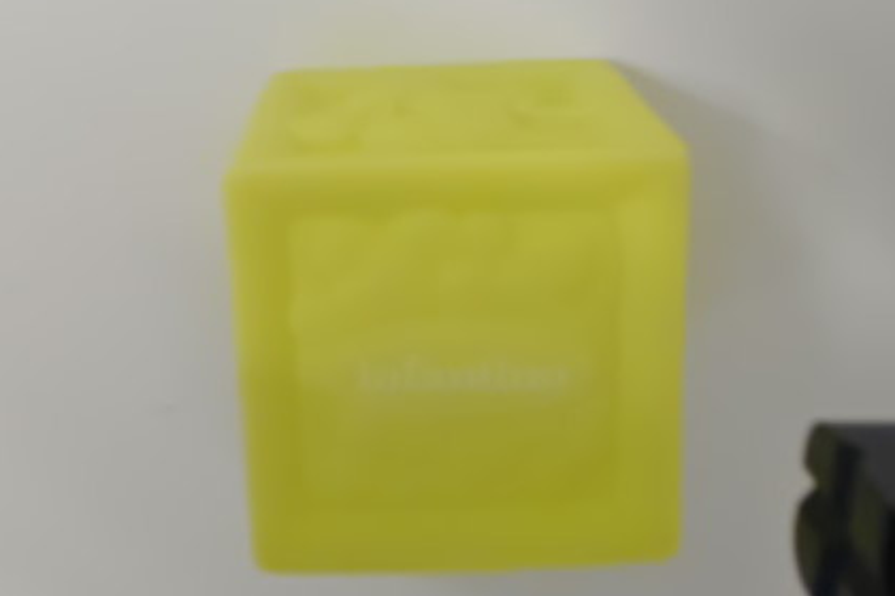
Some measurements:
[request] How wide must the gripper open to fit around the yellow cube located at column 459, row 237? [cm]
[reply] 5.4
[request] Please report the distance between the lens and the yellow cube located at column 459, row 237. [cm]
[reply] 12.7
